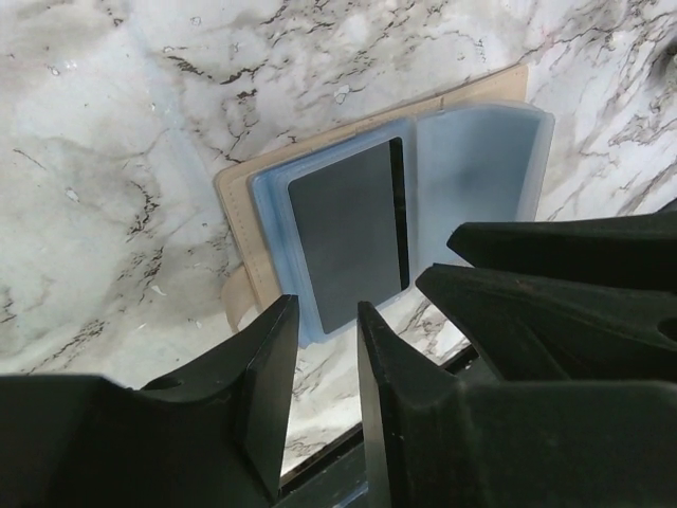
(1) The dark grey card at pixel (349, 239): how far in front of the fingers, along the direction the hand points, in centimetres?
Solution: 4.3cm.
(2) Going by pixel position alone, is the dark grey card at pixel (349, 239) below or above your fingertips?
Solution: Above.
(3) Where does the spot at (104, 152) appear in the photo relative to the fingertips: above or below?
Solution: Above.
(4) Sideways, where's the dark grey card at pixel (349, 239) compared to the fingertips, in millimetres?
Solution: Right: 10mm.
